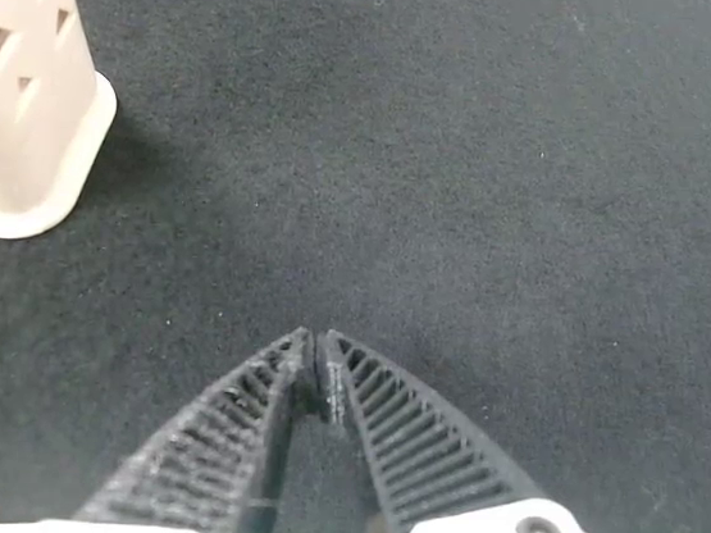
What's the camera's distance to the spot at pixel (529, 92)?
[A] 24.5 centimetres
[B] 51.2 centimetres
A
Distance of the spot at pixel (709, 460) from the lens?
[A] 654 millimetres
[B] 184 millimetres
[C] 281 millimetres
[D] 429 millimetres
B
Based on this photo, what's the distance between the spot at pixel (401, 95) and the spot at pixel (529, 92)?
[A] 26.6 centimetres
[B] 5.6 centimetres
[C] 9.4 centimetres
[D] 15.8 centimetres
B
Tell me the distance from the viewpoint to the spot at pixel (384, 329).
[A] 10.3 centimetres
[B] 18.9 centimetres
B
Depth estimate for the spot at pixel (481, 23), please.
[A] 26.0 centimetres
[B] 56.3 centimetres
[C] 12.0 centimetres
A
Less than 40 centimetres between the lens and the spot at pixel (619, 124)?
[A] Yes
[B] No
A
